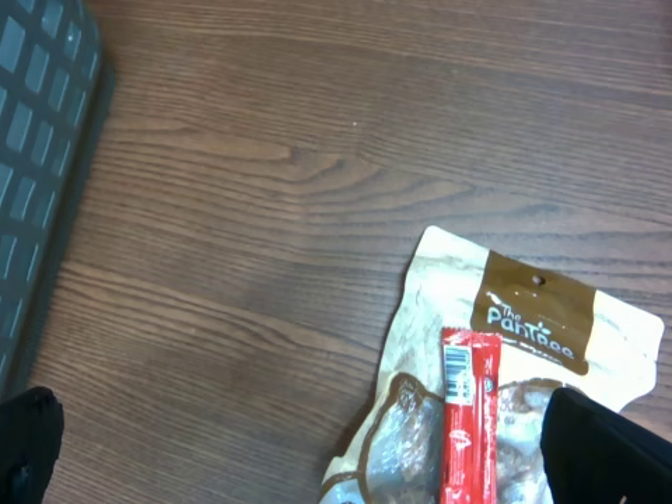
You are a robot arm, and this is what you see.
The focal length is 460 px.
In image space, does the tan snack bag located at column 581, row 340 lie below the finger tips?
No.
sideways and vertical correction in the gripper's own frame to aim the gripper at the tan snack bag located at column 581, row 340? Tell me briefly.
Move the gripper 6.7 inches right and 3.7 inches down.
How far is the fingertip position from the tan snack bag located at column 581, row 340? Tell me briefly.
roughly 9.7 inches
